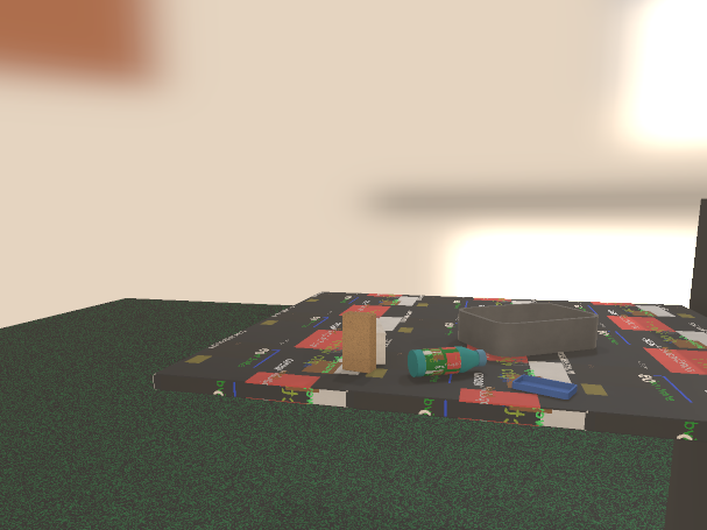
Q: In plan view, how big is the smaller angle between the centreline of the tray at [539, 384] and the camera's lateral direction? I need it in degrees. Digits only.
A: 38
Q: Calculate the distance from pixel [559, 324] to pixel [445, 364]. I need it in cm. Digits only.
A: 30.6
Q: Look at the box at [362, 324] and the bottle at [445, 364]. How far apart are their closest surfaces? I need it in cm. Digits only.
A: 5.8
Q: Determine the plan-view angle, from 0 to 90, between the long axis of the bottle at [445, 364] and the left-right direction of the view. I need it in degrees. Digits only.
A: 16
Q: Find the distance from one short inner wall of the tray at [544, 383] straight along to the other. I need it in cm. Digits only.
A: 8.2
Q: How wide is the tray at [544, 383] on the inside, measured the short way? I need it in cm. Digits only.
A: 4.6
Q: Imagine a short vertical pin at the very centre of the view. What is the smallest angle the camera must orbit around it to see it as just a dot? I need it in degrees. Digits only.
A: 84
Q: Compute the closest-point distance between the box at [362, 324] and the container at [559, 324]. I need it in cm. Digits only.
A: 25.3
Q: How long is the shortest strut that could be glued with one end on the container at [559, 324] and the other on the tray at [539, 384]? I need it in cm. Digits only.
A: 14.6
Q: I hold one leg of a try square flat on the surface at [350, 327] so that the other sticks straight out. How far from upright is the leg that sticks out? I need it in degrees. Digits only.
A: 90
